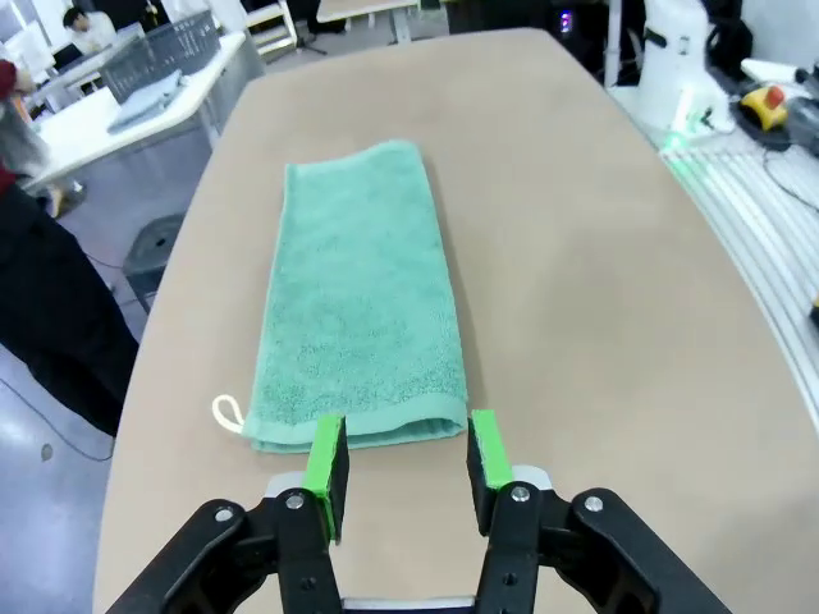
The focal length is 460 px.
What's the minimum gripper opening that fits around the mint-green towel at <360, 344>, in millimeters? Just about 171 millimeters.
